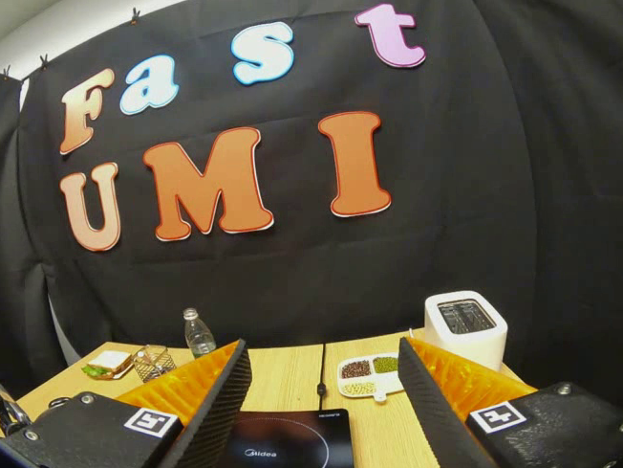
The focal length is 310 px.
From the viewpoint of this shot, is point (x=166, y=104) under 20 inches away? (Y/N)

N

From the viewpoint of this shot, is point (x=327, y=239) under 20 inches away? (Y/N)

N

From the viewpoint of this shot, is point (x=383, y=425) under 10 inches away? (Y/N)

N

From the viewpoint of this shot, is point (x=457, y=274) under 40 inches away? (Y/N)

Y

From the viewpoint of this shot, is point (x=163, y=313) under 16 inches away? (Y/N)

N

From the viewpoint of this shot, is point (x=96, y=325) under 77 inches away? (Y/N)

Y

